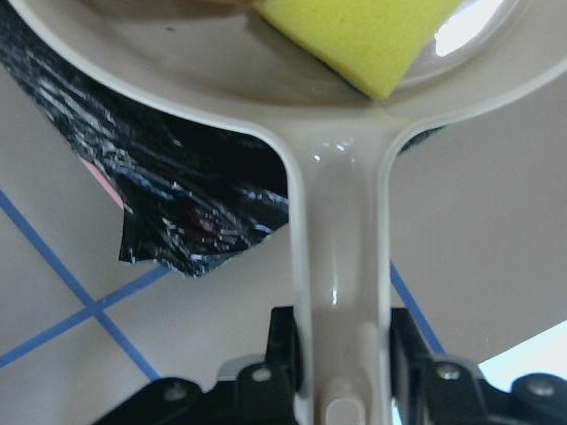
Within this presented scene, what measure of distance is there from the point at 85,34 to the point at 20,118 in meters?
0.26

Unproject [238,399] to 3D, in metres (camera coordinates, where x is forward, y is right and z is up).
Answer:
(0.102, -0.009, -0.040)

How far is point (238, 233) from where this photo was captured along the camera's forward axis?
11.73 inches

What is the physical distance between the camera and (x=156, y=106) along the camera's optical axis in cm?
14.5

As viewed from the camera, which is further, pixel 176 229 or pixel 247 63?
pixel 176 229

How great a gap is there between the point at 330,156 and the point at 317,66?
0.205 feet

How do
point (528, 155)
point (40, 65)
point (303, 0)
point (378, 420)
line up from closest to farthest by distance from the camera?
1. point (378, 420)
2. point (303, 0)
3. point (40, 65)
4. point (528, 155)

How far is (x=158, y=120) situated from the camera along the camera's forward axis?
27.6cm

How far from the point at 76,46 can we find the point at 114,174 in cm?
14.7

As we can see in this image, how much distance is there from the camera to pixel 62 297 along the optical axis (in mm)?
422

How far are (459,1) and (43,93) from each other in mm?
217

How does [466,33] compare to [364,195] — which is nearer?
[364,195]

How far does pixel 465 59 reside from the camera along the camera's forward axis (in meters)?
0.18

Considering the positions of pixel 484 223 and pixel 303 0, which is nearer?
pixel 303 0

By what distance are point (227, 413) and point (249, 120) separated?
0.09 meters

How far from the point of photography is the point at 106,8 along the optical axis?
0.574ft

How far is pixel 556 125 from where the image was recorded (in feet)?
1.27

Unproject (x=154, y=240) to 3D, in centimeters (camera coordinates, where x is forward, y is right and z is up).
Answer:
(29.7, -7.8, -1.7)

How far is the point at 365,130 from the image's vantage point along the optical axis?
147 millimetres

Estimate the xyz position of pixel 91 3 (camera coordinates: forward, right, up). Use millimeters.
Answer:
(171, -66, 72)

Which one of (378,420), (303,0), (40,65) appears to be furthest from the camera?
(40,65)

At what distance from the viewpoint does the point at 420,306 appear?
434 mm

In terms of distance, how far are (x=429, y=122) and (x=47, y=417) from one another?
1.530 feet
